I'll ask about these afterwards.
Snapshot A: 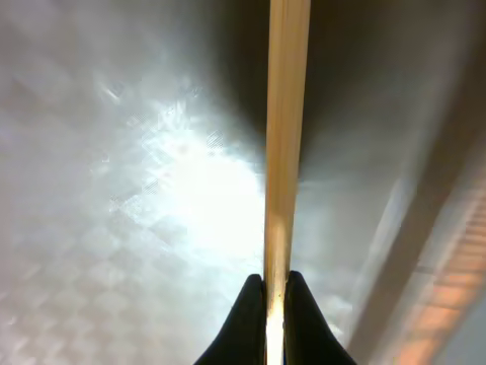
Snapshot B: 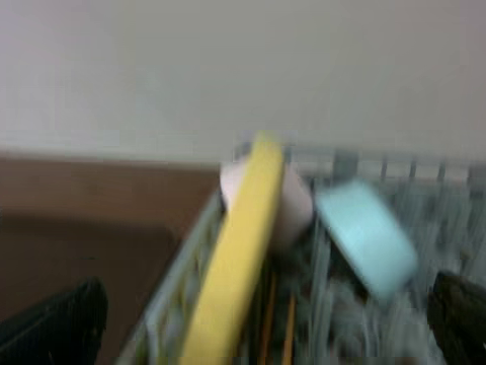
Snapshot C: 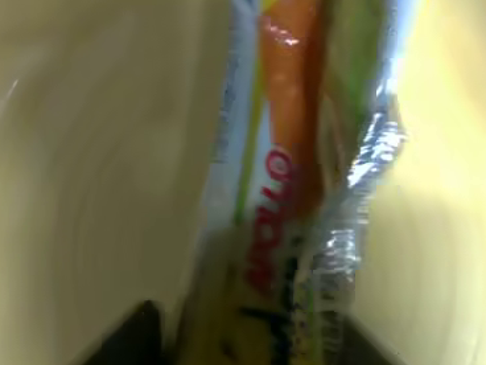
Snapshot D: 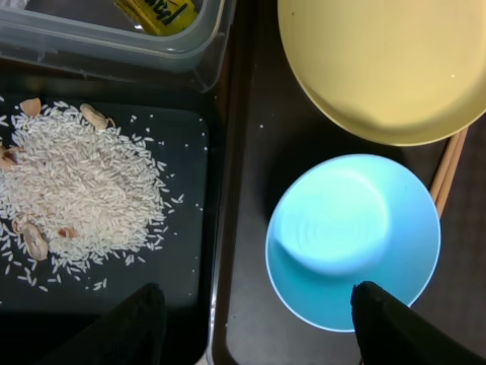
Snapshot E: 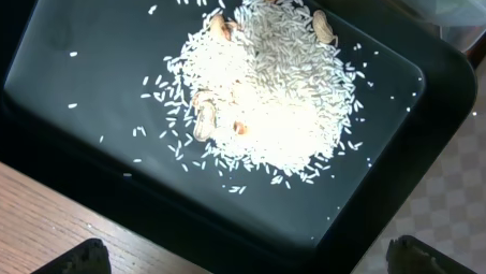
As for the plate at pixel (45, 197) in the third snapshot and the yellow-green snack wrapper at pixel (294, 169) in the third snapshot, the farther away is the plate.
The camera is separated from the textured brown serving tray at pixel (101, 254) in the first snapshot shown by 0.144 m.
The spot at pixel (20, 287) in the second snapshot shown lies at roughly 0.359 m from the camera.
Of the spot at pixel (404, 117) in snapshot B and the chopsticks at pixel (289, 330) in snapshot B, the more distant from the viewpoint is the spot at pixel (404, 117) in snapshot B.
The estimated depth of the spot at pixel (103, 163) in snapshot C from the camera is 0.122 m.
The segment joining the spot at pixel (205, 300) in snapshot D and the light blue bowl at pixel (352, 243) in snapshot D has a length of 0.124 m.
